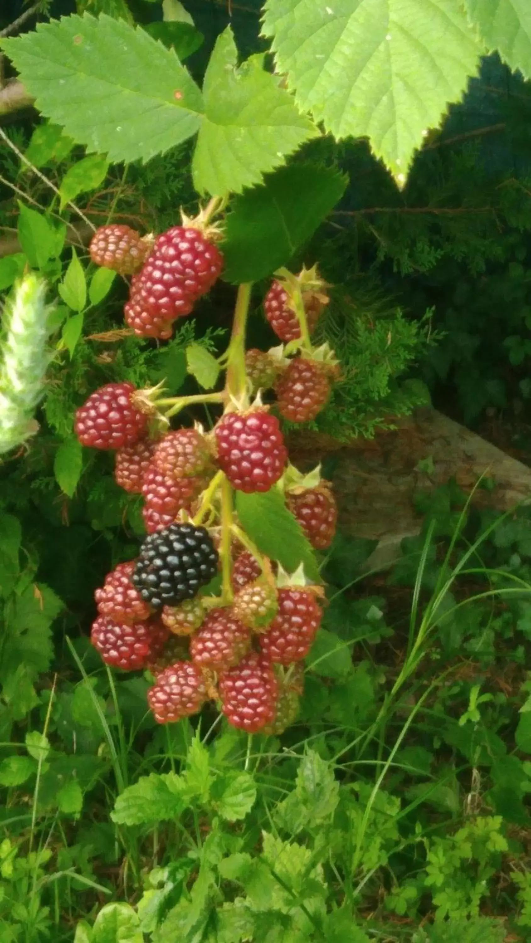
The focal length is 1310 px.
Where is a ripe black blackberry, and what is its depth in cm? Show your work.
Position in the image: (175, 565)
Endpoints: (142, 596), (209, 534)
Size in pixels = √((209 - 142)² + (596 - 534)²) = 91 px
Actual size ≈ 2.3 cm
Depth = focal length × actual size / size in pixels = 1310 × 2.3 / 91 = 33.1 cm
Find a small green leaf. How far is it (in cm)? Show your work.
Position in the image: (243, 123)
Endpoints: (230, 28), (238, 192)
Size in pixels = √((238 - 230)² + (192 - 28)²) = 164 px
Actual size ≈ 4.1 cm
Depth = focal length × actual size / size in pixels = 1310 × 4.1 / 164 = 32.7 cm
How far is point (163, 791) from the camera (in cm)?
42.7
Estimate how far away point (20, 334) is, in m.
0.310
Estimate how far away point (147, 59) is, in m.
0.338
